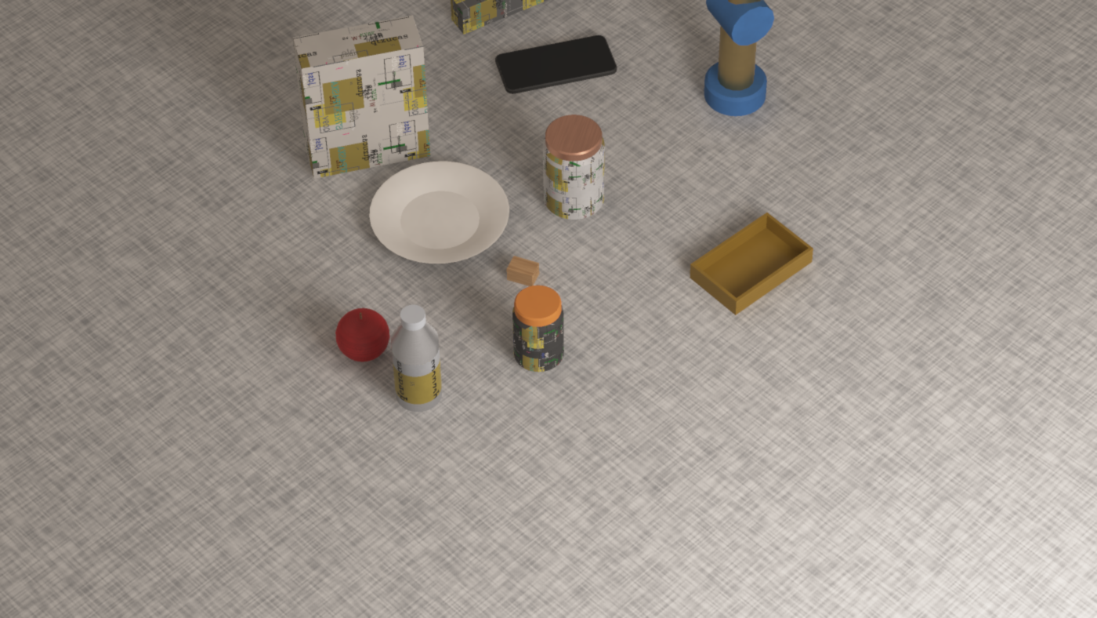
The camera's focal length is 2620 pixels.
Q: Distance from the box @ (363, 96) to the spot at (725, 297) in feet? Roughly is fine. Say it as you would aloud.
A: Two feet
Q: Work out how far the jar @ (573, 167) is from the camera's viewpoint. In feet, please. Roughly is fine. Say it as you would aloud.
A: Eleven feet
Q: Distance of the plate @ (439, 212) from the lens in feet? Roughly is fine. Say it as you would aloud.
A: Eleven feet
